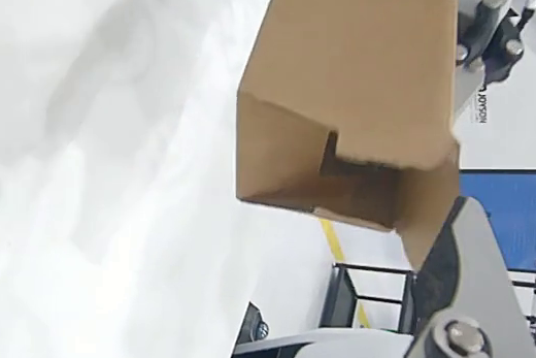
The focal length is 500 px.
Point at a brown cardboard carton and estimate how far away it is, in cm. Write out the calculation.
Pixel: (344, 93)
Edge pixels: (259, 34), (453, 110)
Span in the image = √((453 − 259)² + (110 − 34)²) = 208 px
True span ≈ 7.9 cm
Depth = focal length × true span / span in the image = 500 × 7.9 / 208 = 19.0 cm
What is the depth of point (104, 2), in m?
0.307
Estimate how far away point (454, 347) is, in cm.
8.2
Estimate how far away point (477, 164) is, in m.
3.673
